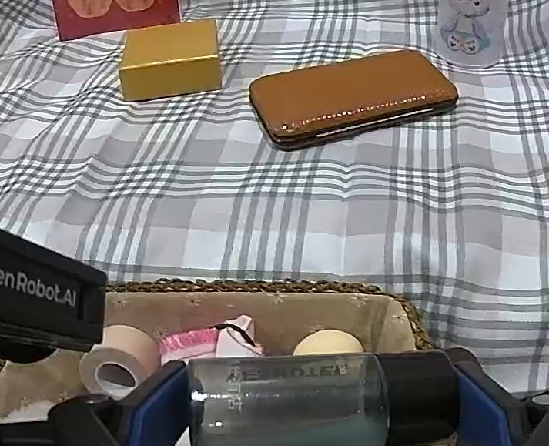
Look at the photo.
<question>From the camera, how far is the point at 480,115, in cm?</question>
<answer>42.0 centimeters</answer>
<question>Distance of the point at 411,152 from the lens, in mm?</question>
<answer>398 millimeters</answer>
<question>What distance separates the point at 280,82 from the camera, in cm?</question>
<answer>44.2 centimeters</answer>
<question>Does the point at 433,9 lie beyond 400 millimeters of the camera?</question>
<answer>yes</answer>
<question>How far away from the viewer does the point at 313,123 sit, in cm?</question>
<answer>40.3 centimeters</answer>
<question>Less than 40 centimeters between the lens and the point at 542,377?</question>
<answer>yes</answer>
